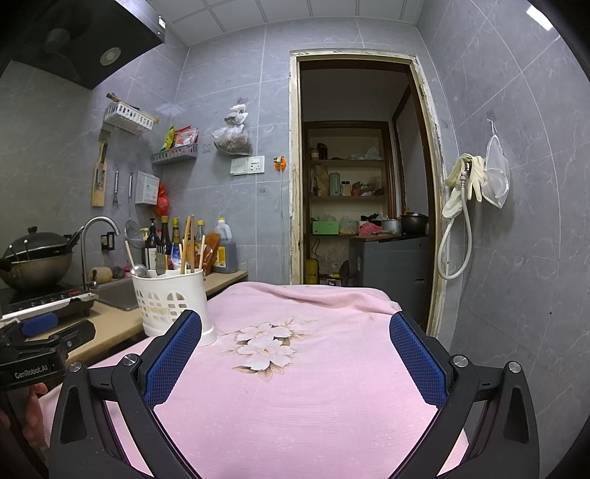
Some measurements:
The caddy at column 172, row 299: less than 10 inches from camera? Write 1 for yes and 0 for no.
=> 0
The cloth at column 313, row 405: less than 3 inches from camera? Write 1 for yes and 0 for no.
=> 0
The spot at column 320, row 147: less than 220 inches from camera? Write 1 for yes and 0 for no.
=> 1
The spot at column 210, row 327: less than 20 inches from camera? Write 1 for yes and 0 for no.
=> 1
The spot at column 415, row 143: less than 30 inches from camera? Write 1 for yes and 0 for no.
=> 0
